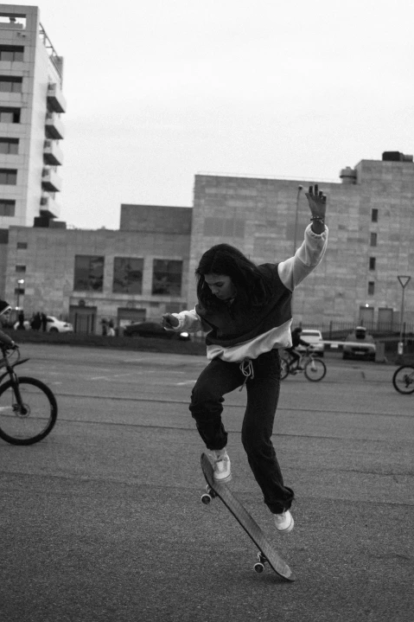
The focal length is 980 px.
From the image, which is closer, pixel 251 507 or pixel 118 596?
pixel 118 596

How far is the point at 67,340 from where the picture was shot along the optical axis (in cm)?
4607

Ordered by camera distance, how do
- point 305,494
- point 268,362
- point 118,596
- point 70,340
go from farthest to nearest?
point 70,340 > point 305,494 > point 268,362 > point 118,596

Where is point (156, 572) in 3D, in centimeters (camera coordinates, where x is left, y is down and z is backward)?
(24, 124, -464)

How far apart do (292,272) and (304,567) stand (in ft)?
4.77

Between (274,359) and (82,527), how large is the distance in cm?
156

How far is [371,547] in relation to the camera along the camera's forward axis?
17.4 ft

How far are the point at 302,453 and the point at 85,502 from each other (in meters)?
3.33

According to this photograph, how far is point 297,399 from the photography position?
17316 mm

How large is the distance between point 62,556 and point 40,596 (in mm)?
703

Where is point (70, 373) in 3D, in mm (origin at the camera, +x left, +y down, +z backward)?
(3131, 1427, -22433)

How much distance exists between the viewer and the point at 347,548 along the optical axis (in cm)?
527

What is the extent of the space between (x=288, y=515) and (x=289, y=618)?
0.93 meters

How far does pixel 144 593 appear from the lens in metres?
4.25

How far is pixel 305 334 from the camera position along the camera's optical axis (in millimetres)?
55507

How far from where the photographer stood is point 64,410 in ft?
41.8

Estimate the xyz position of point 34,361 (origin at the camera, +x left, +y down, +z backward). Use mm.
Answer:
(4871, 1413, -27565)

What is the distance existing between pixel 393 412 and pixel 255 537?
1071 cm

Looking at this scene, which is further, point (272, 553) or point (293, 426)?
point (293, 426)

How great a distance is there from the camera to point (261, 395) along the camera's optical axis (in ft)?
16.0

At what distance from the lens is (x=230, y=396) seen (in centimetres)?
1701

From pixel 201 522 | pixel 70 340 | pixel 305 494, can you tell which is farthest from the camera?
pixel 70 340

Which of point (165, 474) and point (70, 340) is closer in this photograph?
point (165, 474)
